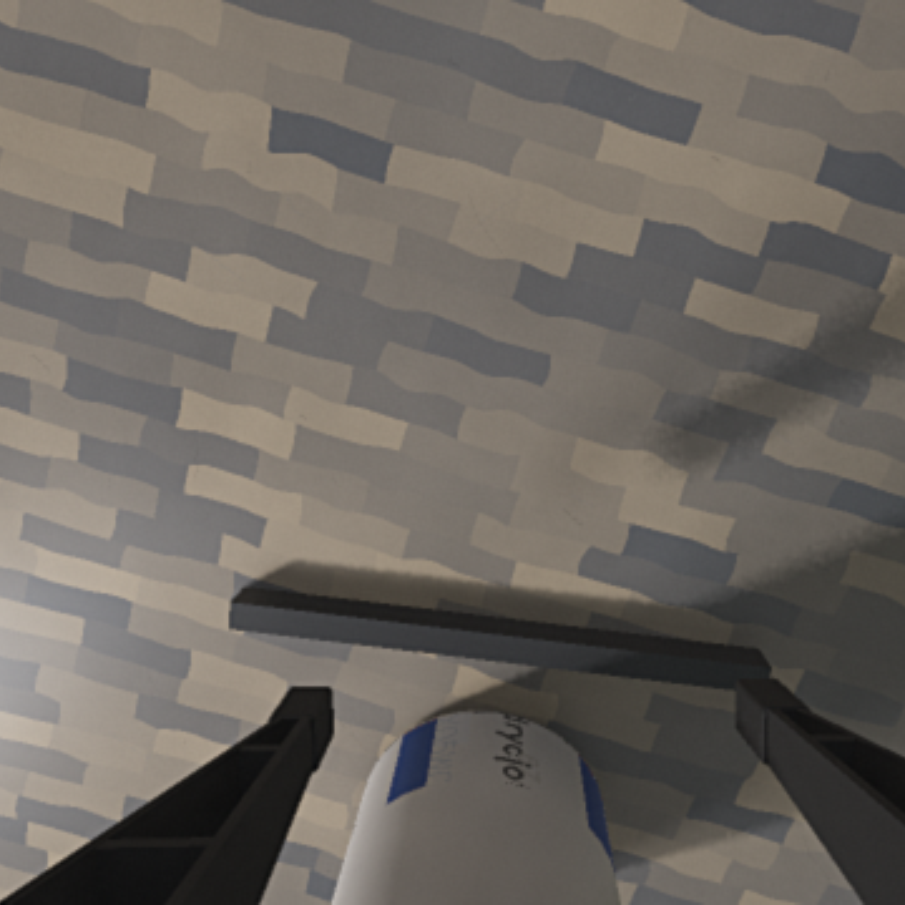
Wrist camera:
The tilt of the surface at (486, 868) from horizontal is 90 degrees.
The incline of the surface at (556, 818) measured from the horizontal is 90 degrees.
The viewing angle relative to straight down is 14 degrees.
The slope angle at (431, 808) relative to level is 90 degrees.
